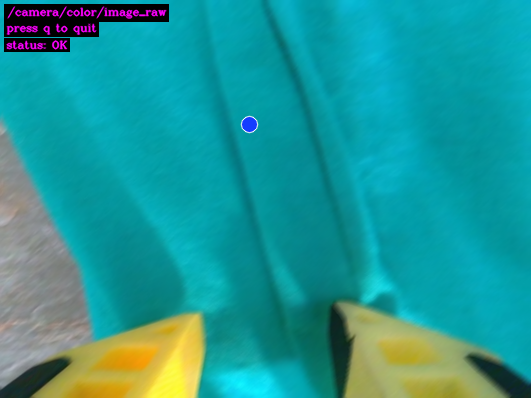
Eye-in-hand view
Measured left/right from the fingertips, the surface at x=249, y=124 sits 0.5 centimeters to the left.
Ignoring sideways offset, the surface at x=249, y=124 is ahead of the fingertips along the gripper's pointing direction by 1.5 centimeters.
